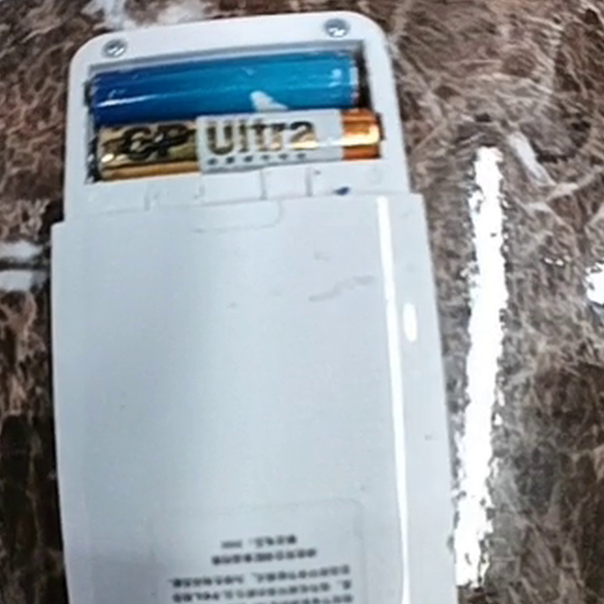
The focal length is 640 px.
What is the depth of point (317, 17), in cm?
9.5
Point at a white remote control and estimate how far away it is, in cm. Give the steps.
Pixel: (246, 458)
Opposite edges: (54, 420), (444, 401)
Span in the image = √((444 - 54)² + (420 - 401)²) = 390 px
Physical span ≈ 5.3 cm
Distance = focal length · physical span / span in the image = 640 · 5.3 / 390 = 8.7 cm
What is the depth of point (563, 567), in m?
0.10
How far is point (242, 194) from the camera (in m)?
0.09
